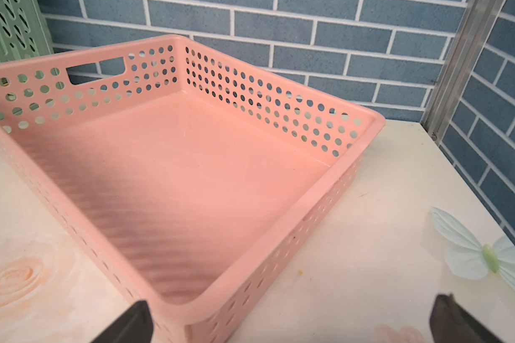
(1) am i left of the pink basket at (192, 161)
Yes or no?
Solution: no
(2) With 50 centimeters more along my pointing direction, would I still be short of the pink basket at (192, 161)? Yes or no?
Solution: no
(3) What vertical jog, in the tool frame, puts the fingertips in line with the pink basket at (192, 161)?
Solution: down 7.3 centimeters
